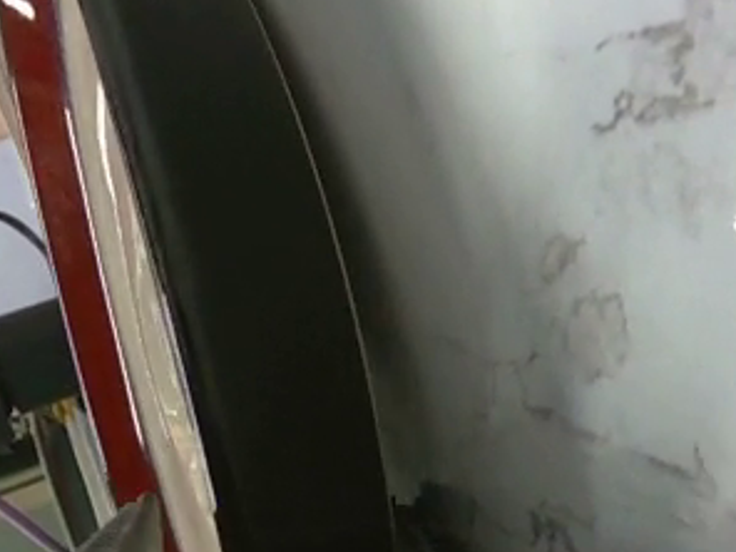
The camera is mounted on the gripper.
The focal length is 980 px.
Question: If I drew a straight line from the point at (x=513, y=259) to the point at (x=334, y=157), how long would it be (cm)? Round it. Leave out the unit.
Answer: 4

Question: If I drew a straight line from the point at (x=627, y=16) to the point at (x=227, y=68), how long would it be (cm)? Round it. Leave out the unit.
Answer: 5

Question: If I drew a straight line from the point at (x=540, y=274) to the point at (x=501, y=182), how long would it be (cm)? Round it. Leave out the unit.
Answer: 1

